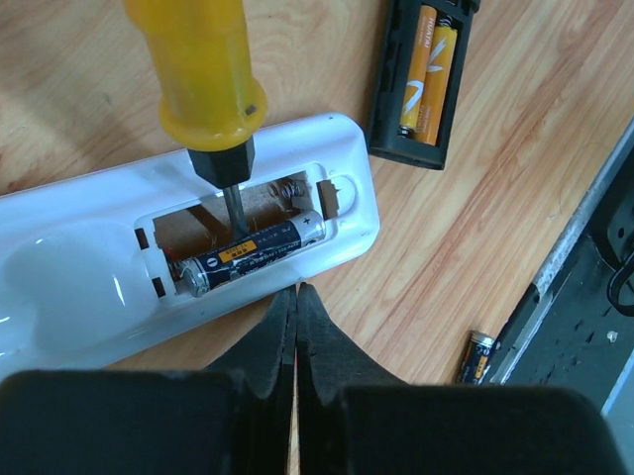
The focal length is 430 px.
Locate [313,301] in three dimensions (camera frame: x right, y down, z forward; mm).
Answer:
(-1, 19, 125)

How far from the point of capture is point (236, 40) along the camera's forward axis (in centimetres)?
6.1

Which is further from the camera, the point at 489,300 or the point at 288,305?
the point at 489,300

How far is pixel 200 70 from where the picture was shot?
61mm

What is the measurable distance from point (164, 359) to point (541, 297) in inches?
7.66

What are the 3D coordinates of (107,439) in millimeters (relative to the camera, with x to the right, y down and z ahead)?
(-15, 15, 30)

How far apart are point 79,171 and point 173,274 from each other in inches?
1.50

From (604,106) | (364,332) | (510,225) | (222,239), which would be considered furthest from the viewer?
(604,106)

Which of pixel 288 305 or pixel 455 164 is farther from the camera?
pixel 455 164

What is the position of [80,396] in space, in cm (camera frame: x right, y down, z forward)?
(-1.8, 1.2, 3.2)

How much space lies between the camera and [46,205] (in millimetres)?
98

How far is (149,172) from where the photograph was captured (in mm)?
112

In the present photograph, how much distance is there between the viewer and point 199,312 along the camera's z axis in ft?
0.39

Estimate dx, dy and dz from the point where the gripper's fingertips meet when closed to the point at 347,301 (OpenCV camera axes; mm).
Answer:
(19, 6, 18)

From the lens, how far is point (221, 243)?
0.424 ft

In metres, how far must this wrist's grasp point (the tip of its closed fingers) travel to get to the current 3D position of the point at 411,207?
0.06

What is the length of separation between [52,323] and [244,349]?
4.9 cm

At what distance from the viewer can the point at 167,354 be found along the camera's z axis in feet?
0.44

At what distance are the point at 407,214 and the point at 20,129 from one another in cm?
13.5

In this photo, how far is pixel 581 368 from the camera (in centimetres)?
25.5

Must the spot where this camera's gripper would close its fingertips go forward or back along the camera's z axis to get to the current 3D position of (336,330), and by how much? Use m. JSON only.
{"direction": "back", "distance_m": 0.047}

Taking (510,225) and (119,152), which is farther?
(510,225)

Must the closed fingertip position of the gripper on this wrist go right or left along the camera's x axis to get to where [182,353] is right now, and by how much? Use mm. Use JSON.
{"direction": "left", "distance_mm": 36}

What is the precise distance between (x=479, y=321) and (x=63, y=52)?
19.9cm

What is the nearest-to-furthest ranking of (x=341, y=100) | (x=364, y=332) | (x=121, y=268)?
1. (x=121, y=268)
2. (x=341, y=100)
3. (x=364, y=332)

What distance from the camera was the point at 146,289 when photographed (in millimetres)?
109

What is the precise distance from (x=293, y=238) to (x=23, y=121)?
3.01 inches
